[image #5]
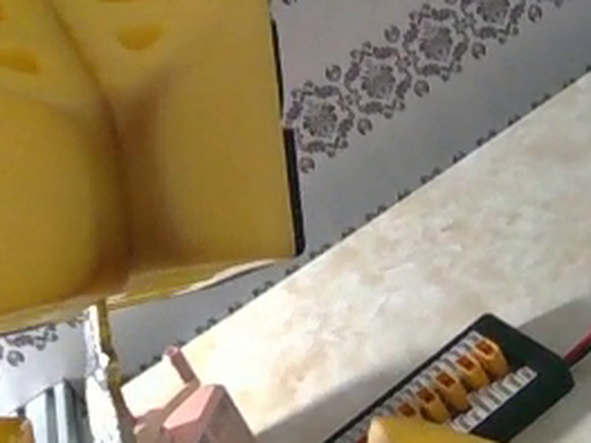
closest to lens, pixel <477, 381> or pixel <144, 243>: Pixel <144, 243>
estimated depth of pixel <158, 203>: 7.2 cm
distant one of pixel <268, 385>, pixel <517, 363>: Pixel <268, 385>
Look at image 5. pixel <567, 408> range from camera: 47.5 cm
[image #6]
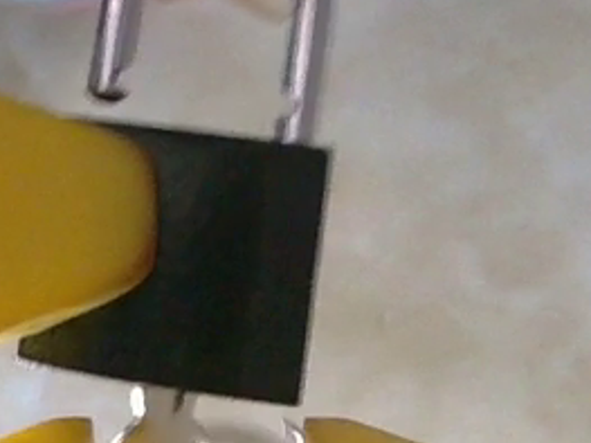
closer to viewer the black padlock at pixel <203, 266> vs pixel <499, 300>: The black padlock at pixel <203, 266>
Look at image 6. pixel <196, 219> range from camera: 9.8 cm
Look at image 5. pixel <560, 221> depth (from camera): 60.1 cm
